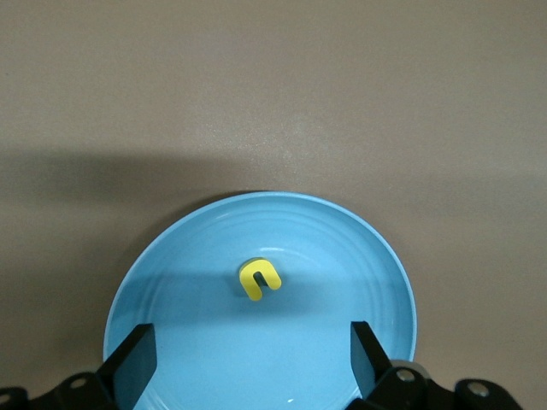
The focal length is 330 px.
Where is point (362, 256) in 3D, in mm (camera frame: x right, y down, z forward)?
(59, 34, 221)

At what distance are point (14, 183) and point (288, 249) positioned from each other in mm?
169

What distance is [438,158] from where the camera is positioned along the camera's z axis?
0.237m

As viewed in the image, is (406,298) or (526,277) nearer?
(406,298)

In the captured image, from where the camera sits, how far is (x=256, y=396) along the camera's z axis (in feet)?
0.746

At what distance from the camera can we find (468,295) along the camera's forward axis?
25.6cm

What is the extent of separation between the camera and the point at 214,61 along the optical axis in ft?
0.666

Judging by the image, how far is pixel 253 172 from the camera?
21.5 centimetres

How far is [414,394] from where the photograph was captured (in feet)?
0.312

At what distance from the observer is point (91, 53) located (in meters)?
0.191

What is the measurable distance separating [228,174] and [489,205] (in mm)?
197

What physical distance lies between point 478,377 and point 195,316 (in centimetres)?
23.3

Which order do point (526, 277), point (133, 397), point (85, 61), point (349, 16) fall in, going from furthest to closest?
point (526, 277), point (349, 16), point (85, 61), point (133, 397)

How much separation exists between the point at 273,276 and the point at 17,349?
0.535 feet

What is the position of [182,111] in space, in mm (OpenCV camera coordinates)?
(-57, -59, 203)

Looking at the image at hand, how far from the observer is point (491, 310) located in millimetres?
261

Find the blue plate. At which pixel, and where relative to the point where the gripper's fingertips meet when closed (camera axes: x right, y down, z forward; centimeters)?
[171, 289], offset (-5.5, -0.7, 4.4)

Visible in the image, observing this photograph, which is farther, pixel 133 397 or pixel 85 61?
pixel 85 61
